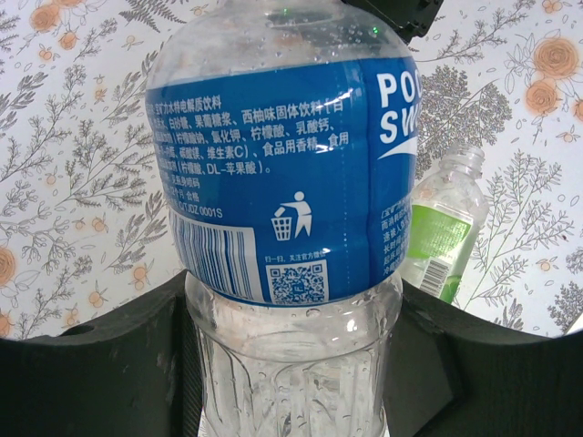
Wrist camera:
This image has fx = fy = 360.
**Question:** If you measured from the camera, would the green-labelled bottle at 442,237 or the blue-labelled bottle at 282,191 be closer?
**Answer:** blue-labelled bottle

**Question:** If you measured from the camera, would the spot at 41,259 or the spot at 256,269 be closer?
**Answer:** spot at 256,269

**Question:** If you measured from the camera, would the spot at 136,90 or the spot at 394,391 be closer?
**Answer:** spot at 394,391

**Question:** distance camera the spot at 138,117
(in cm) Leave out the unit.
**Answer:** 34.6

